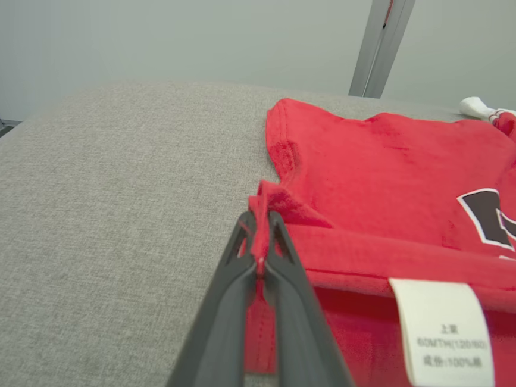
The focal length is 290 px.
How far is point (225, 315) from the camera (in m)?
0.06
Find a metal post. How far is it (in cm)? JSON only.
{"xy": [382, 47], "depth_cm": 58.0}
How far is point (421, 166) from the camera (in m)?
0.23
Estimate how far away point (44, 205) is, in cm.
19.5
